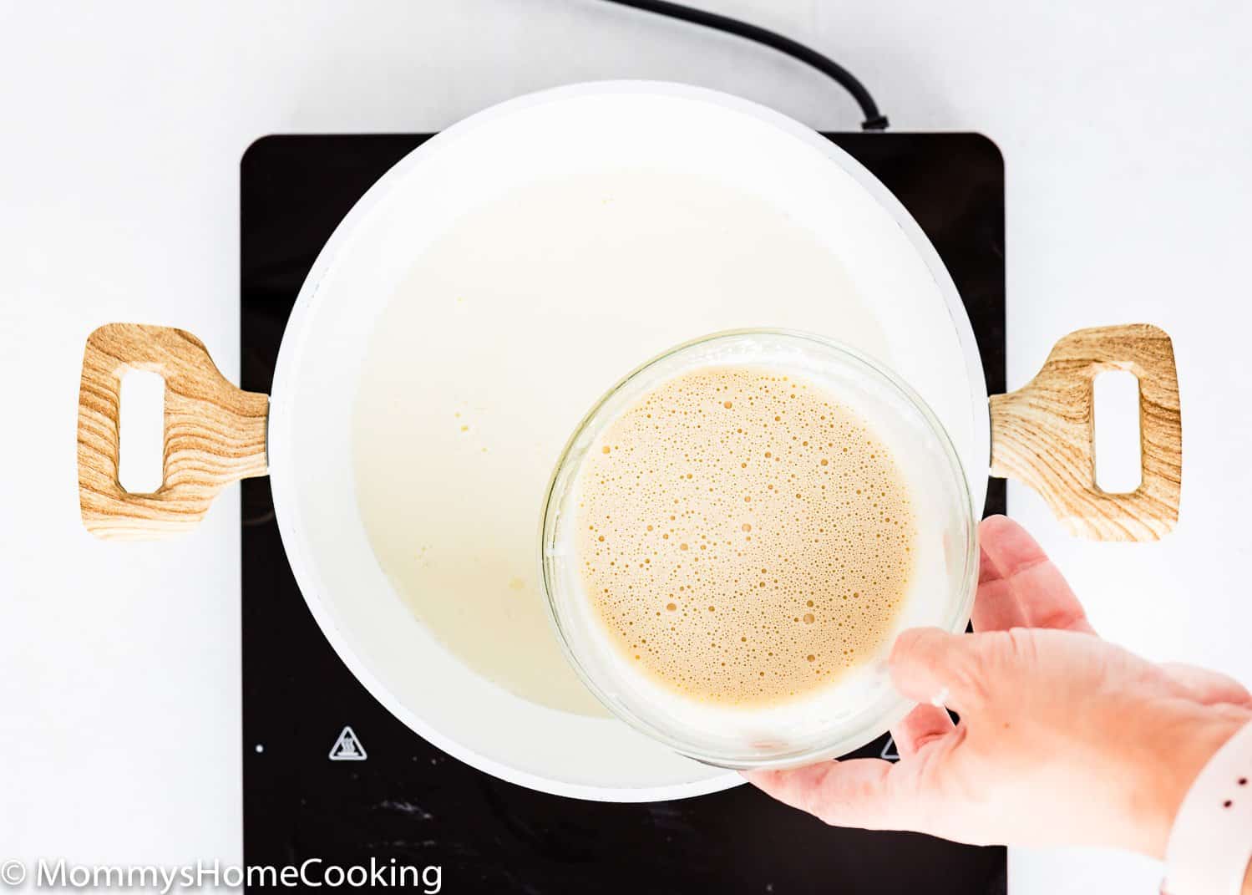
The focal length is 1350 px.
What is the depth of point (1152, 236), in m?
0.504
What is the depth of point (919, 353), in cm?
47.9
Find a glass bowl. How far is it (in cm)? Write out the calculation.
Position in the image: (853, 687)
Edge pixels: (654, 736), (902, 383)
Size in the image = sqrt((902 - 654)^2 + (736 - 383)^2) = 431 px
True size ≈ 14.2 cm
Depth = focal length * true size / size in the image = 1350 * 14.2 / 431 = 44.5 cm
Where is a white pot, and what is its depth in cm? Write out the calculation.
Position in the image: (567, 383)
Edge pixels: (79, 474), (1153, 331)
Size in the image = sqrt((1153 - 79)^2 + (474 - 331)^2) = 1083 px
True size ≈ 37.8 cm
Depth = focal length * true size / size in the image = 1350 * 37.8 / 1083 = 47.1 cm
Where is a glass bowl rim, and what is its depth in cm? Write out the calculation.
Position in the image: (843, 737)
Edge pixels: (666, 744), (858, 350)
Size in the image = sqrt((858 - 666)^2 + (744 - 350)^2) = 438 px
True size ≈ 13.4 cm
Depth = focal length * true size / size in the image = 1350 * 13.4 / 438 = 41.3 cm
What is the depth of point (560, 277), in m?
0.484
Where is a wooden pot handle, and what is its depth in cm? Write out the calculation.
Position in the image: (190, 431)
Edge pixels: (160, 536), (165, 328)
Size in the image = sqrt((165 - 160)^2 + (536 - 328)^2) = 208 px
True size ≈ 6.6 cm
Depth = focal length * true size / size in the image = 1350 * 6.6 / 208 = 42.8 cm
